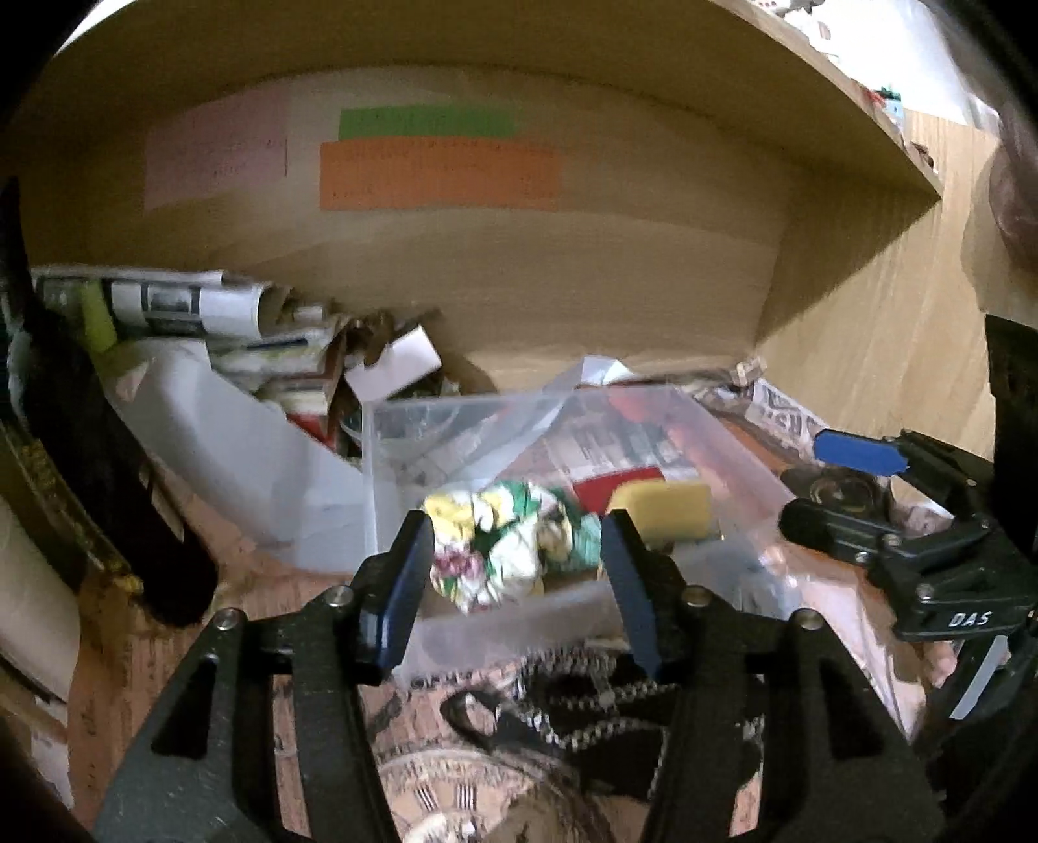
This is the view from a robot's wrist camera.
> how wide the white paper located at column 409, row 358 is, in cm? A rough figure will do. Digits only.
3
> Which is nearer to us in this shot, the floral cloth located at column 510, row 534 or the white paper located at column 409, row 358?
floral cloth
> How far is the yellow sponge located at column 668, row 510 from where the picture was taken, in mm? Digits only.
221
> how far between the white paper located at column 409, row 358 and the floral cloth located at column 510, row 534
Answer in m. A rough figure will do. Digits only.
0.16
